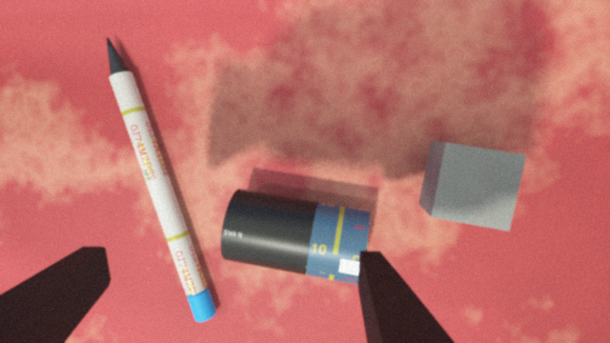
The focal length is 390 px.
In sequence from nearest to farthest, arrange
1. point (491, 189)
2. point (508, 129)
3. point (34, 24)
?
point (491, 189), point (508, 129), point (34, 24)

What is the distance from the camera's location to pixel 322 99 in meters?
0.19

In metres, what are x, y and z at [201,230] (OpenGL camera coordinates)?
(-0.053, -0.030, -0.201)

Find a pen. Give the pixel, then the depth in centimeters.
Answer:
(160, 187), 19.1 centimeters

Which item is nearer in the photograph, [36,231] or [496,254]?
[496,254]

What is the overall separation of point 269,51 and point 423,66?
0.07m

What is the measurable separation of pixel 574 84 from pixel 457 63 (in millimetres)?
51

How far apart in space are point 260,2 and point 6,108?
0.480 feet

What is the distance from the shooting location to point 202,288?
0.20 metres

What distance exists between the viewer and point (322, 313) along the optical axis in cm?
19.8

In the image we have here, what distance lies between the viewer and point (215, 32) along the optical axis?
0.19 m

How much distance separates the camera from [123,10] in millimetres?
195

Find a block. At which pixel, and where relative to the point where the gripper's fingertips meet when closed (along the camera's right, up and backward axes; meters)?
[471, 185], offset (0.088, 0.025, -0.027)

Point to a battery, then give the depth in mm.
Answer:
(294, 235), 162 mm

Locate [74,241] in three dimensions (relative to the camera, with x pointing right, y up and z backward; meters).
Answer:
(-0.123, -0.038, -0.211)

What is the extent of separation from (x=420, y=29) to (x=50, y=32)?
184 millimetres

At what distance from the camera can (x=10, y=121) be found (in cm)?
20.9

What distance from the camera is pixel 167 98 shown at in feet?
0.65

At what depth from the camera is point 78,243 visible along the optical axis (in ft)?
0.69

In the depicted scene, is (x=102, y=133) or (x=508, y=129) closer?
(x=508, y=129)
